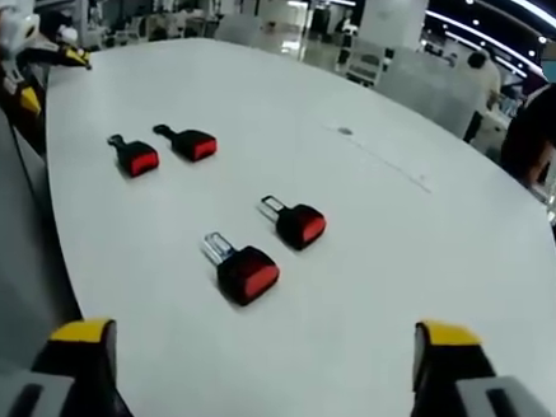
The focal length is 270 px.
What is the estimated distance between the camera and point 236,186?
15.25 inches

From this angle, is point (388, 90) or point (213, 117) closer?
point (213, 117)

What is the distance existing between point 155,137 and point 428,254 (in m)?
0.505

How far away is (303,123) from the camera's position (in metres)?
0.613

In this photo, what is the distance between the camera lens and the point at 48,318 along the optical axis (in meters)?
0.182

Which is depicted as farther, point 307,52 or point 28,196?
point 307,52

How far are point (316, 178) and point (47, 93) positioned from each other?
0.907 meters

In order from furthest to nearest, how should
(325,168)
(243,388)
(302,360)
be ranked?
(325,168) → (302,360) → (243,388)

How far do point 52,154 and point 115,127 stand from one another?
145 millimetres

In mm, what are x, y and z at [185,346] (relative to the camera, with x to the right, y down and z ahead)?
(-79, 123, 206)

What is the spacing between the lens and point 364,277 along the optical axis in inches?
12.08

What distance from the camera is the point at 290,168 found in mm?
450

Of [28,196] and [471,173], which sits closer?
[28,196]

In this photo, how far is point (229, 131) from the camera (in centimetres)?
51.4

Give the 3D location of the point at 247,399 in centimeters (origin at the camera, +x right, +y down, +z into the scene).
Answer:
(-2.1, 15.9, 18.2)

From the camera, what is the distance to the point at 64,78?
2.354 ft

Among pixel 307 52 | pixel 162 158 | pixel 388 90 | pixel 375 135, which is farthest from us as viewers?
pixel 307 52

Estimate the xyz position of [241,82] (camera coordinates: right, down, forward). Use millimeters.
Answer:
(-113, -413, 804)

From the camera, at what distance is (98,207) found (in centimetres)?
29.8

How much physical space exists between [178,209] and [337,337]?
0.243 metres

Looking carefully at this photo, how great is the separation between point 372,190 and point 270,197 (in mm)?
198

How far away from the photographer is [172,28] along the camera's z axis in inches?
148.74

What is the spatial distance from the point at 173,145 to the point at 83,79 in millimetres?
692
